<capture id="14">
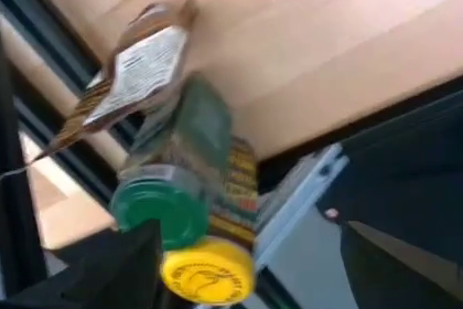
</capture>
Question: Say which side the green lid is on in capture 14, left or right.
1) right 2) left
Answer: 2

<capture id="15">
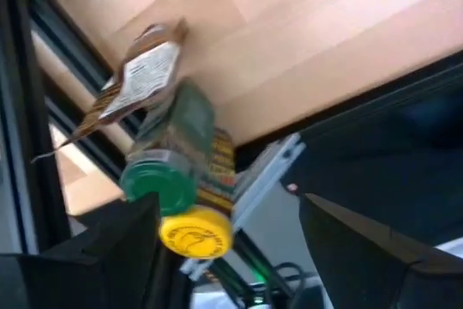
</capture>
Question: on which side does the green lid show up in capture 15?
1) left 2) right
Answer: 1

